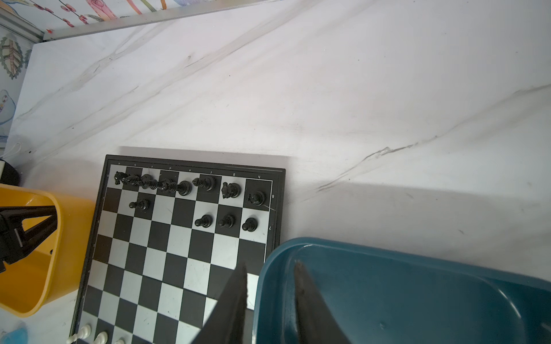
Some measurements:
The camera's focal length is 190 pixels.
the small white plastic pawn at column 85, row 331 vertical alignment error from the tool axis, hand camera: Down 0.25 m
the black pawn at column 249, row 226 lateral position vs fingertips: Left 0.02 m
lateral correction for the board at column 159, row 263: Left
fingertip distance (the blue tray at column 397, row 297): 0.19 m
the small white plastic pawn at column 85, row 331 horizontal offset from tool tip: Left 0.27 m
